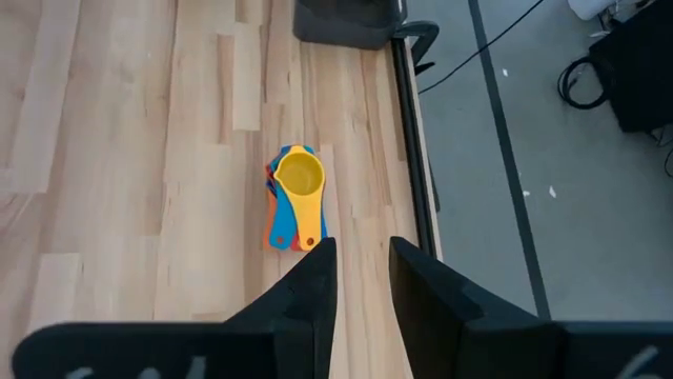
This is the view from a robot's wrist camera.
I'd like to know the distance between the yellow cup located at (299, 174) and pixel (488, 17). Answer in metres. 2.13
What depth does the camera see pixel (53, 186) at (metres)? 0.45
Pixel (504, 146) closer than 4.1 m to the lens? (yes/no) Yes.
